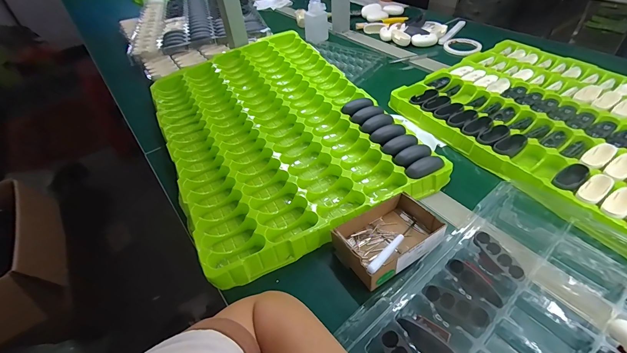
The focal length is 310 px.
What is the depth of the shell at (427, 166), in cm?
46.9
